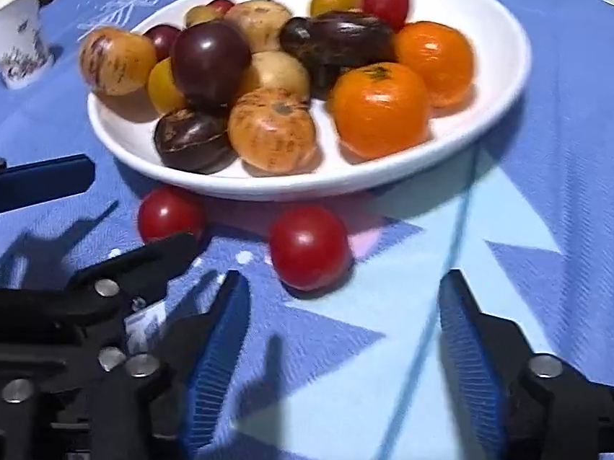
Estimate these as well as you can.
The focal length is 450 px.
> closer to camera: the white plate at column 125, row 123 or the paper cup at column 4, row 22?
white plate
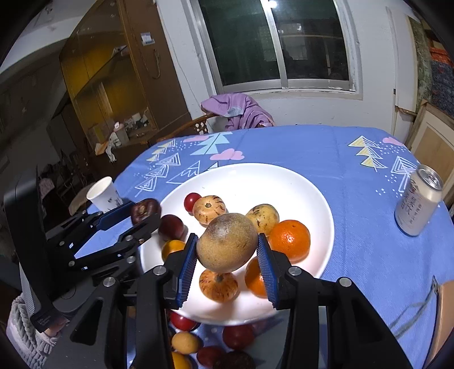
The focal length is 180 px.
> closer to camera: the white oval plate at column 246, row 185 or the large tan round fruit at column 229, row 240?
large tan round fruit
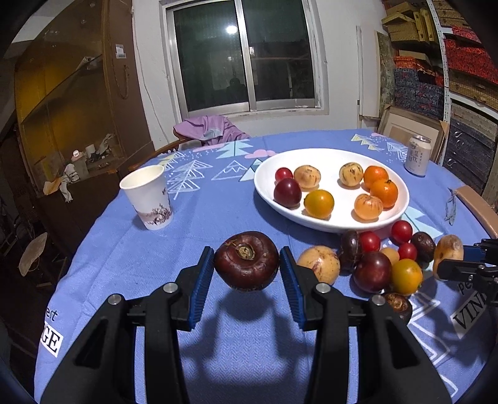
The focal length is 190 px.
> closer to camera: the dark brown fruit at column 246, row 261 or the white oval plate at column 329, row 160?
dark brown fruit
